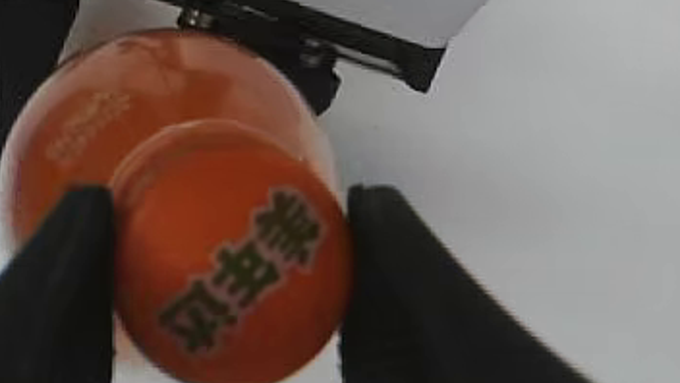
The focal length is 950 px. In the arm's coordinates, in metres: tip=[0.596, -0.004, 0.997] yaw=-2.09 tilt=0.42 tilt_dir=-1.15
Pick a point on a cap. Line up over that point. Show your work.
Cap: pixel (232, 283)
Going straight down, the gripper lands at: (232, 265)
Gap right in the picture ≈ -0.004 m
Gap up in the picture ≈ 0.002 m
Picture right, in the arm's axes = (cos(yaw), sin(yaw)) = (cos(-2.09), sin(-2.09)) = (-0.496, -0.868)
Picture up, in the arm's axes = (-sin(yaw), cos(yaw)) = (0.868, -0.496)
Move = gap right · picture right + gap up · picture up = -0.004 · (-0.496, -0.868) + 0.002 · (0.868, -0.496) = (0.004, 0.002) m
Goal = tip + move = (0.596, -0.004) + (0.004, 0.002) = (0.600, -0.002) m
Length of the move = √(0.004² + 0.002²) = 0.004 m
Already lined up (within 0.02 m)? 0.004 < 0.02, so yes
